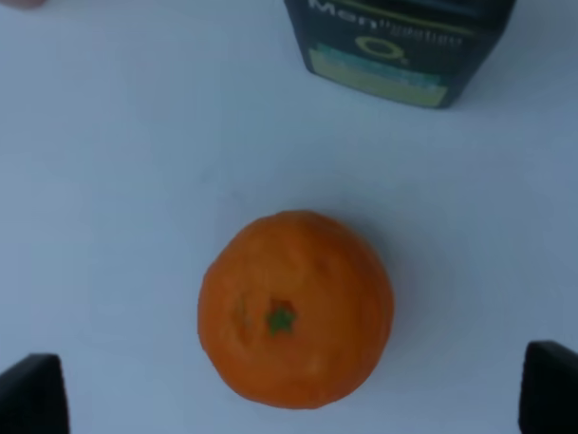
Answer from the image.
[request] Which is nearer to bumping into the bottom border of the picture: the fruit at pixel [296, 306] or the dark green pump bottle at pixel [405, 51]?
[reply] the fruit
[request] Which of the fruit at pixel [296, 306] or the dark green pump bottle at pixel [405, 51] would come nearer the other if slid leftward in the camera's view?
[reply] the dark green pump bottle
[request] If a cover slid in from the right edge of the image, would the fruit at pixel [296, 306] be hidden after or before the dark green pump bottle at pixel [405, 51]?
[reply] after
